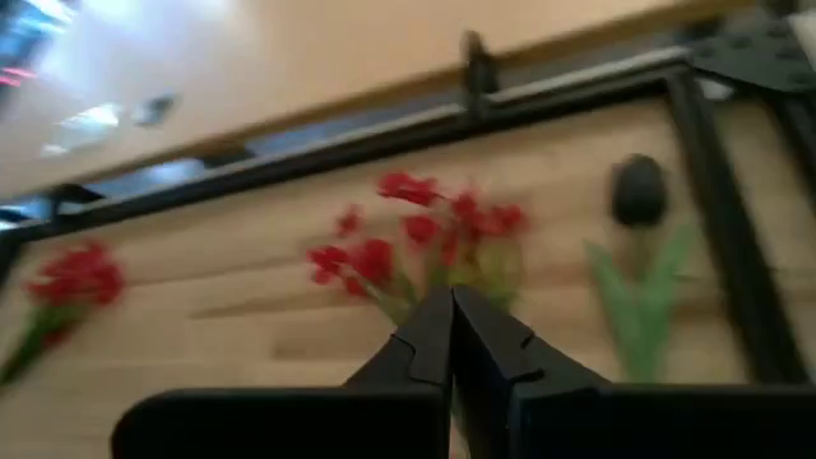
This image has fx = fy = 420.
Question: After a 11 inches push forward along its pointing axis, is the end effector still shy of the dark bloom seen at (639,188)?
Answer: No

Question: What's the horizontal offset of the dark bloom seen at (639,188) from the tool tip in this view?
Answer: Right by 5.4 inches

